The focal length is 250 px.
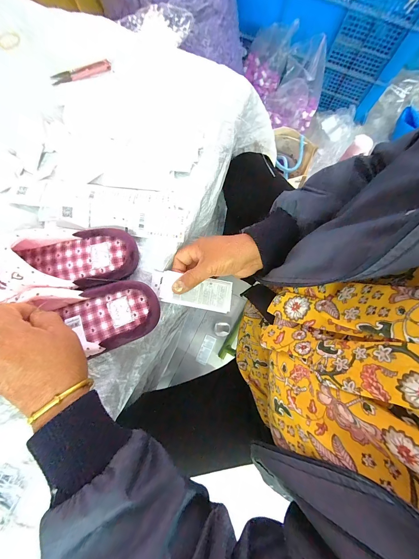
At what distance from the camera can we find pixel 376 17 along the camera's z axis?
0.771 m

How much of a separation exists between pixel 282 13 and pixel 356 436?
3.929 feet

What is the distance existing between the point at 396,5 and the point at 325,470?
118.9 cm

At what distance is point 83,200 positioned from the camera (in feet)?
1.195

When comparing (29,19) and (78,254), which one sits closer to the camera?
(78,254)

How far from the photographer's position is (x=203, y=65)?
44.7 cm

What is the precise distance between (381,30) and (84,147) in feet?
3.355

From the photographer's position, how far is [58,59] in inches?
17.26

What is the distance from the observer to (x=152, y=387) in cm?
56.1

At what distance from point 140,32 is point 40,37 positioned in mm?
186

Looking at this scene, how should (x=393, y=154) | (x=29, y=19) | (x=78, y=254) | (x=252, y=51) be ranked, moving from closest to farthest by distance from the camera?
(x=393, y=154) → (x=78, y=254) → (x=29, y=19) → (x=252, y=51)

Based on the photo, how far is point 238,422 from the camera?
17.99 inches

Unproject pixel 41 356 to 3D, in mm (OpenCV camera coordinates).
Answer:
(-157, 72, 234)

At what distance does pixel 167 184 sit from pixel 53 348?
0.271 metres

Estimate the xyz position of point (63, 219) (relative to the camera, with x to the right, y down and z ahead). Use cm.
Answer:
(-21.2, -8.8, 36.3)

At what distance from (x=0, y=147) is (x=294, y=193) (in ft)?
1.501

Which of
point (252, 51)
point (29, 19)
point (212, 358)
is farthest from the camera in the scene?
point (252, 51)

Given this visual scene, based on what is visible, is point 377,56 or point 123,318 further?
point 377,56

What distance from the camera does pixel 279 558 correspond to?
193mm

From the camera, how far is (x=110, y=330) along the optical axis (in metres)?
0.310

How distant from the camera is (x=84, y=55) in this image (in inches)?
17.24

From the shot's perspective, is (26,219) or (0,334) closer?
(0,334)

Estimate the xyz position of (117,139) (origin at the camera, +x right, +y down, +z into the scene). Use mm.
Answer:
(-144, -219, 390)
